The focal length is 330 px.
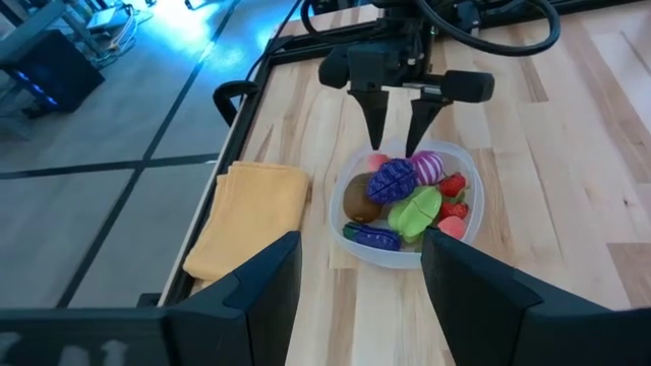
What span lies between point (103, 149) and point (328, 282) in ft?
8.374

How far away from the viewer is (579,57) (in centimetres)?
51.0

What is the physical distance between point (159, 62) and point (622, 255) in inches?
137.13

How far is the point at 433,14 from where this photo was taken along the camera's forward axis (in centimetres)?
29.9

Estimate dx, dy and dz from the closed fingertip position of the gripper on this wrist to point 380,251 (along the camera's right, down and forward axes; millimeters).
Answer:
(46, 52, 248)

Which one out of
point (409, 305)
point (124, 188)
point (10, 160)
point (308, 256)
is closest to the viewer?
point (409, 305)

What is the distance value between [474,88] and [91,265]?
6.493ft

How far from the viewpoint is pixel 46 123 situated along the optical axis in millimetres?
2854

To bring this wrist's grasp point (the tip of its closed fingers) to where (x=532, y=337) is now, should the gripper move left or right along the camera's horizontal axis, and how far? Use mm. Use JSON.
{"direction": "right", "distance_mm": 24}

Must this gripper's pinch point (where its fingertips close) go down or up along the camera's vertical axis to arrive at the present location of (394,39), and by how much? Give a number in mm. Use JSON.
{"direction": "up", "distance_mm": 162}

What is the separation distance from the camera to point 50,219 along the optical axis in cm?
200.5

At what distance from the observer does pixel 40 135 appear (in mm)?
2746

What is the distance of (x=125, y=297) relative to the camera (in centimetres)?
148.4

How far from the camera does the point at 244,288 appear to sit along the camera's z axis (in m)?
0.066

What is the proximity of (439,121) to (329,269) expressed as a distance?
28.4 centimetres

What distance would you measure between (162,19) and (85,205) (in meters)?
2.680

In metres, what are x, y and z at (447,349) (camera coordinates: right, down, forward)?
(0.117, 0.161, 0.324)

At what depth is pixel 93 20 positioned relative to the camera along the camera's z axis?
3.798 meters

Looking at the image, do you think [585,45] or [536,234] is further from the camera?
[585,45]

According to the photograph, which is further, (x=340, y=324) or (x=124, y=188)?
(x=124, y=188)

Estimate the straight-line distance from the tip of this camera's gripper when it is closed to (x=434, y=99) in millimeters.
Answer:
268

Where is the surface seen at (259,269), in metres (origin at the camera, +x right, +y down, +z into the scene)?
(-0.016, 0.019, 0.076)

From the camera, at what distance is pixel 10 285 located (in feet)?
5.687

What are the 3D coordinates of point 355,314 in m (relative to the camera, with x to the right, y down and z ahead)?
(0.030, 0.143, 0.368)

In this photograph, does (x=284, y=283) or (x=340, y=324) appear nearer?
(x=284, y=283)

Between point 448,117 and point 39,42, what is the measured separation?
3513 millimetres

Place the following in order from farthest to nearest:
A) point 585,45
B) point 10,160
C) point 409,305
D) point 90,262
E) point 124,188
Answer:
point 10,160 > point 124,188 > point 90,262 > point 585,45 > point 409,305
